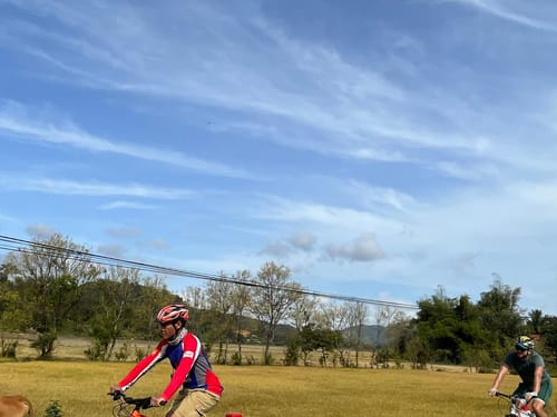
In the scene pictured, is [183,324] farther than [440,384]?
No

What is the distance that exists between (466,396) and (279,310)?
4589 centimetres

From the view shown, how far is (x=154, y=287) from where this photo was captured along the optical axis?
232 ft

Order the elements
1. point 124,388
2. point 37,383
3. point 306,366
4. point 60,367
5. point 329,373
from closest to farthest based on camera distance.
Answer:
point 124,388
point 37,383
point 60,367
point 329,373
point 306,366

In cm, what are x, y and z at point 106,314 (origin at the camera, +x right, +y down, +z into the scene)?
(-1823, 1127, 6276)

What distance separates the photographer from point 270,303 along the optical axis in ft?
255

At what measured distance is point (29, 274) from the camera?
6249 centimetres

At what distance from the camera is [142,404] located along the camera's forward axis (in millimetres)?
5263

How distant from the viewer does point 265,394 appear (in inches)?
1139

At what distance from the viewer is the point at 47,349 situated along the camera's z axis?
5719 cm

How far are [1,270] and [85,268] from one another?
9178mm

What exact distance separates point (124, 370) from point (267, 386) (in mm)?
14280

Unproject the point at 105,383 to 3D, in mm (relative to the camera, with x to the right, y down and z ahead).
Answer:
(-9384, 9497, 31969)

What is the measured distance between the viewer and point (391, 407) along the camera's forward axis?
79.8 ft

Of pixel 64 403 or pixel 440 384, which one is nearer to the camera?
pixel 64 403

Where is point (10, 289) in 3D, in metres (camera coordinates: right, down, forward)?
(-28.06, 8.59, 61.82)

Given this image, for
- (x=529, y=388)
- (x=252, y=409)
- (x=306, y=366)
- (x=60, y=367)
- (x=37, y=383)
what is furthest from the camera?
(x=306, y=366)

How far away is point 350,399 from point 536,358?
19345mm

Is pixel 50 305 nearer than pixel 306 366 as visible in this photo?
Yes

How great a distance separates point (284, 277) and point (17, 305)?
111ft

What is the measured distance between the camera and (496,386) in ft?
30.0

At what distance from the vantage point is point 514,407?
8.94 metres

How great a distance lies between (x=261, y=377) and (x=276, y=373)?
847cm
